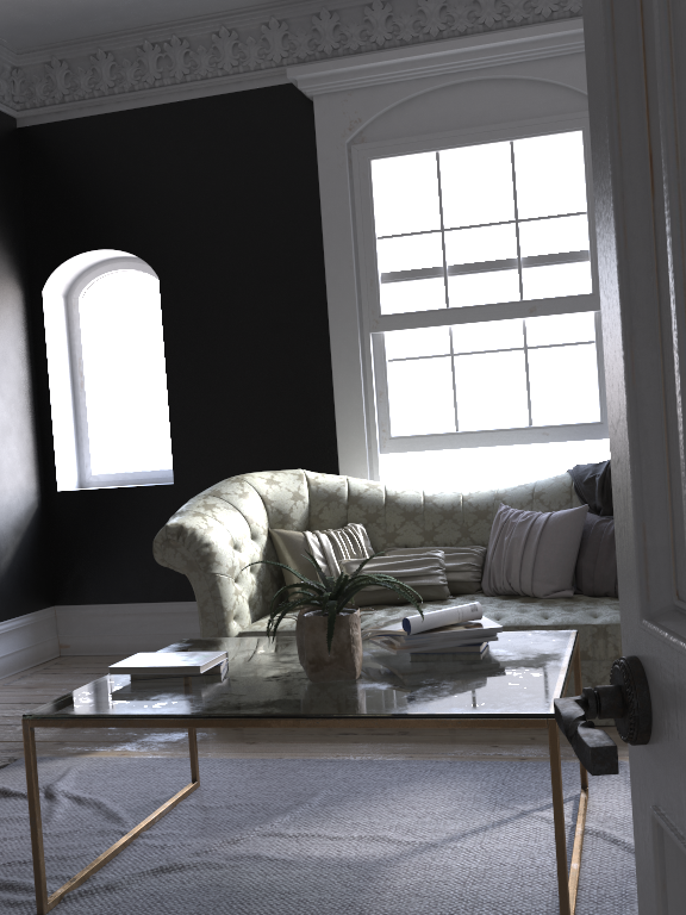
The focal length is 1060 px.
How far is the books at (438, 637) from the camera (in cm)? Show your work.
Edges: (398, 642), (501, 630)
Physical span ≈ 33.3 cm
Apparent span = √((501 − 398)² + (642 − 630)²) = 104 px
Depth = focal length × physical span / apparent span = 1060 × 33.3 / 104 = 339.4 cm
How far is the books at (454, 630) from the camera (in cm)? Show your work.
Edges: (405, 637), (501, 625)
Physical span ≈ 31.1 cm
Apparent span = √((501 − 405)² + (637 − 625)²) = 97 px
Depth = focal length × physical span / apparent span = 1060 × 31.1 / 97 = 339.9 cm
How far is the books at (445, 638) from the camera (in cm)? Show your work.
Edges: (380, 642), (499, 630)
Physical span ≈ 38.8 cm
Apparent span = √((499 − 380)² + (642 − 630)²) = 120 px
Depth = focal length × physical span / apparent span = 1060 × 38.8 / 120 = 342.7 cm
